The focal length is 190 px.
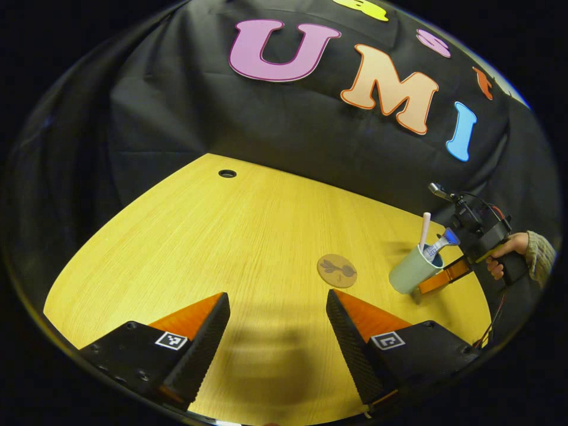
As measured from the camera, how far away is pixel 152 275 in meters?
0.20

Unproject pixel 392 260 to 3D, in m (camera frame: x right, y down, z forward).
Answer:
(0.267, 0.130, 0.396)

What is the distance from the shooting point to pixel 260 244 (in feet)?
1.07

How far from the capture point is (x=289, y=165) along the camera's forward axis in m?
0.59

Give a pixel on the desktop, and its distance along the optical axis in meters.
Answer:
[233, 236], 0.322 meters

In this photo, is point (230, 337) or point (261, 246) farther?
point (261, 246)

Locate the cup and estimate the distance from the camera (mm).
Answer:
[414,271], 288 mm

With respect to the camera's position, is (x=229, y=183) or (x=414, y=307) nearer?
(x=414, y=307)

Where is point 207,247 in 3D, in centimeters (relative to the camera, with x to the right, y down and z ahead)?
(-12.3, 6.3, 28.3)

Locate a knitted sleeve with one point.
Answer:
(542, 255)

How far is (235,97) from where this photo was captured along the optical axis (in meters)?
0.44

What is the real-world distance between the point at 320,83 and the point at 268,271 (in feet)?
1.77

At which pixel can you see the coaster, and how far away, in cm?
(336,270), 32.3 cm

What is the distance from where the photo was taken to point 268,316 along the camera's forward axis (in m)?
0.21

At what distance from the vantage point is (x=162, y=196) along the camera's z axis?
1.149 feet

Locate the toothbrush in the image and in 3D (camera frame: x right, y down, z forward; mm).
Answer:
(425, 229), at (266, 34, 283)

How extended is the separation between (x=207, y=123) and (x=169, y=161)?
0.629 feet

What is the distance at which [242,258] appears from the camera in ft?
0.94

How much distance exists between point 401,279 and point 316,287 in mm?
190

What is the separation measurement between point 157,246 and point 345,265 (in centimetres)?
33.7

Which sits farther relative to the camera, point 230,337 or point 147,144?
point 147,144

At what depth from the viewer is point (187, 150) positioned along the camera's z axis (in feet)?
1.75
